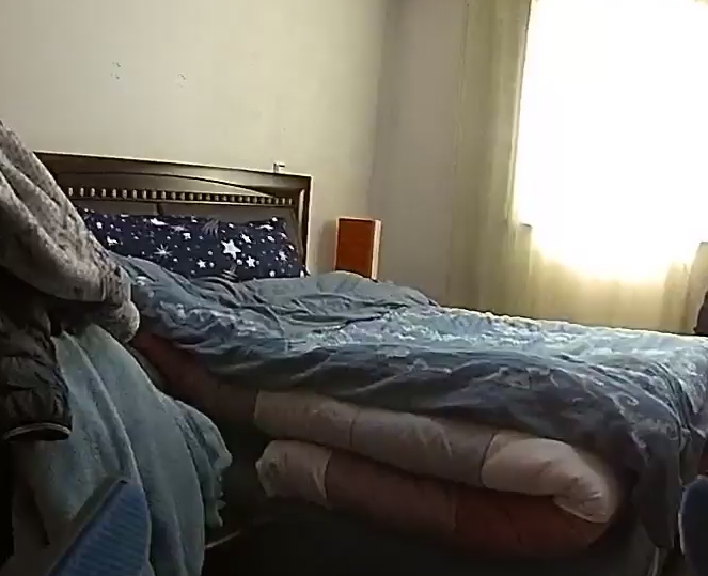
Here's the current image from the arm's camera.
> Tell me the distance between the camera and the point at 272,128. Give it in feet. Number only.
10
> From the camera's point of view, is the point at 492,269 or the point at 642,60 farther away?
point at 492,269
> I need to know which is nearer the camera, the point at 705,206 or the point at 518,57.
point at 705,206
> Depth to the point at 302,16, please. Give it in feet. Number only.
11
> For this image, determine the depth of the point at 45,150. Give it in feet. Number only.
7
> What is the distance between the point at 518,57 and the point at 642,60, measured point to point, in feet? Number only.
2
